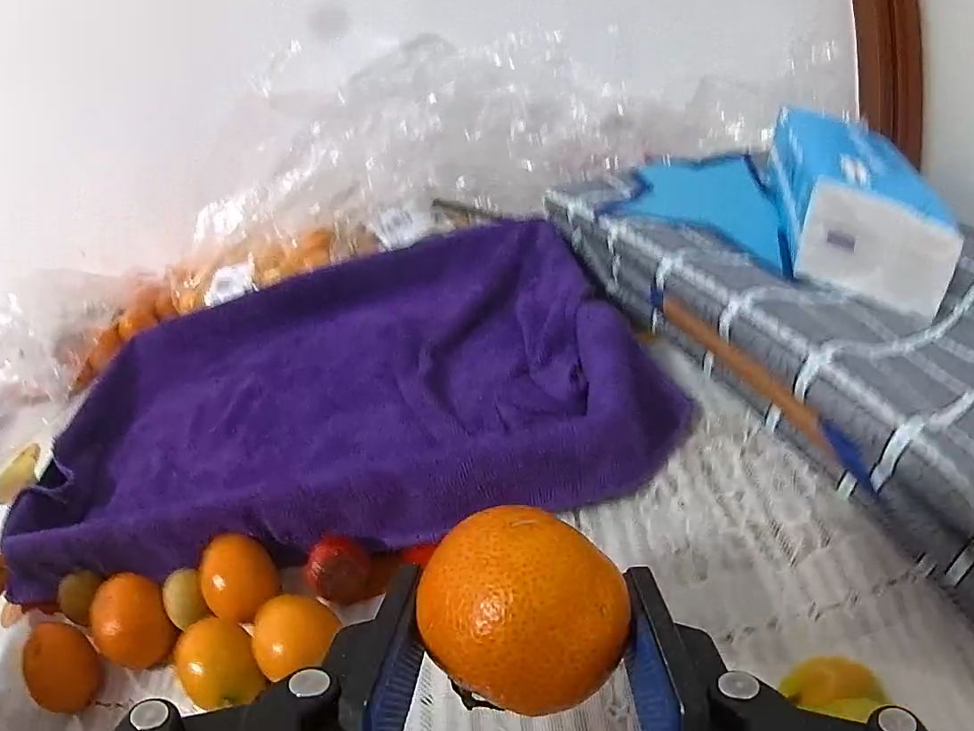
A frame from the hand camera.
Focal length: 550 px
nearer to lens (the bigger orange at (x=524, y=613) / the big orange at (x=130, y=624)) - The bigger orange.
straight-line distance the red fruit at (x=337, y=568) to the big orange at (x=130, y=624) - 9 centimetres.
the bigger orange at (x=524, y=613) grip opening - 4 centimetres.
